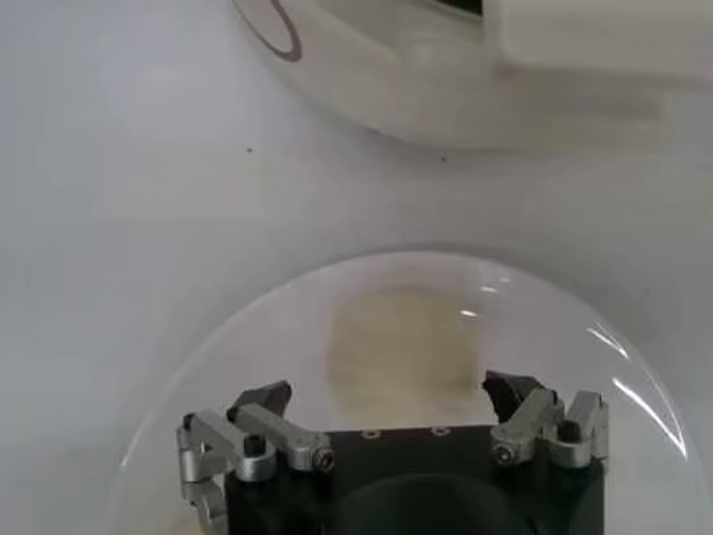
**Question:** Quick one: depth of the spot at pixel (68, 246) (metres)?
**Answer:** 0.259 metres or so.

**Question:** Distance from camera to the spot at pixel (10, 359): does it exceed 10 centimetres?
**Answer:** yes

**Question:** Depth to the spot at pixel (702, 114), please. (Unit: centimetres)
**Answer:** About 29.7 centimetres from the camera.

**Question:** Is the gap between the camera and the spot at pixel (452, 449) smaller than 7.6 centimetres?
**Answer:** no

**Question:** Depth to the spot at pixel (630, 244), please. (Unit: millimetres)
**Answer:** About 286 millimetres from the camera.

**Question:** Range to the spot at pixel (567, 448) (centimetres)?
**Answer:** Somewhere near 14.2 centimetres.

